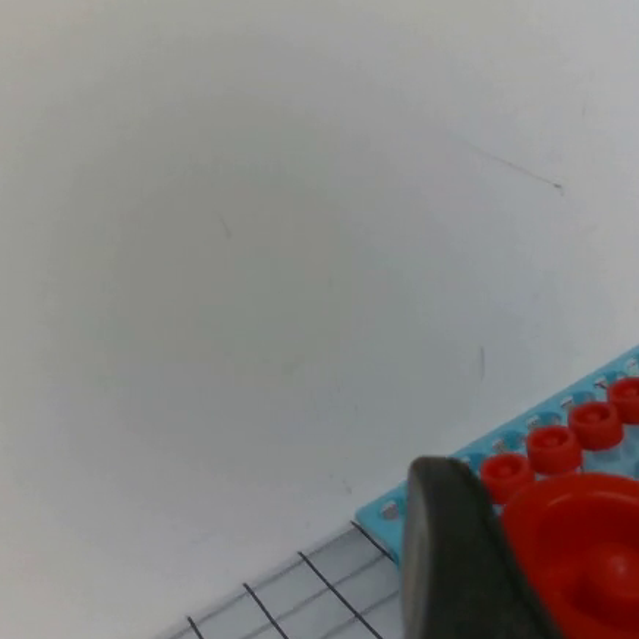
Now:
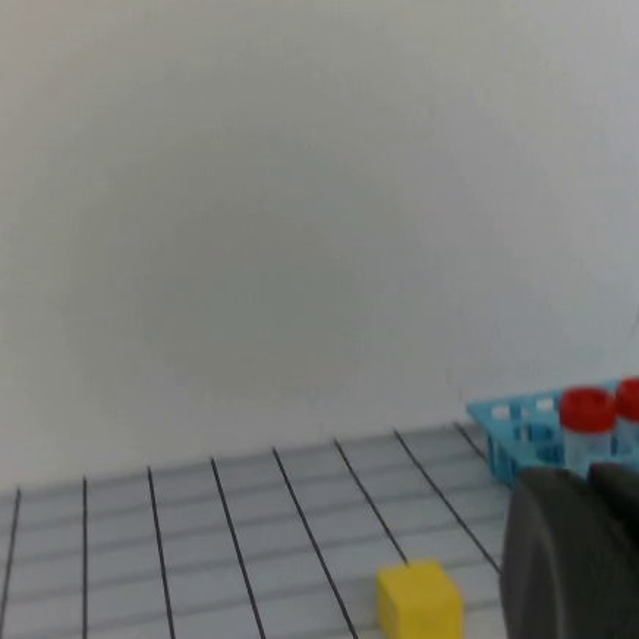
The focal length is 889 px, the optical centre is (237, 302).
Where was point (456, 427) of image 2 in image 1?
[355, 526]
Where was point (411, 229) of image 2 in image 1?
[249, 361]
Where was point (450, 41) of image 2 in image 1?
[226, 181]
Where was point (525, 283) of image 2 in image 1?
[372, 374]
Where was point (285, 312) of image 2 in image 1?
[153, 482]
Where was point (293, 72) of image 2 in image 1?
[85, 255]
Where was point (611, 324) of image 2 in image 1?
[463, 384]
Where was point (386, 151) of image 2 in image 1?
[200, 299]
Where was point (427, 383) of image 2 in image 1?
[314, 498]
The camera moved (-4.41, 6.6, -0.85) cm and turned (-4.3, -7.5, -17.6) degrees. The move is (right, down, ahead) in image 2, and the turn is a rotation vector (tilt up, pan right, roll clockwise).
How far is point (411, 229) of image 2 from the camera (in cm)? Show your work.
Same point in image 1: (249, 361)
Lens distortion: small
With the camera's turn undone = (249, 361) rotated by (4.3, 7.5, 17.6) degrees = (356, 314)
Shift in y = 314 - 229 = 85 px
Pixels from centre = 314 - 302 = 12 px
Depth = (focal length * move down - pixels from centre * move ahead) / shift = (889 * 6.6 - 12 * (-0.85)) / 85 = (5867.4 - (-10.2)) / 85 = 5877.6 / 85 = 69.1 cm
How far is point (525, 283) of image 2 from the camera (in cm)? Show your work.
Same point in image 1: (372, 374)
Lens distortion: small
With the camera's turn undone = (372, 374) rotated by (4.3, 7.5, 17.6) degrees = (473, 365)
Shift in y = 365 - 283 = 82 px
Pixels from centre = 365 - 302 = 63 px
Depth = (focal length * move down - pixels from centre * move ahead) / shift = (889 * 6.6 - 63 * (-0.85)) / 82 = (5867.4 - (-53.55)) / 82 = 5920.95 / 82 = 72.2 cm
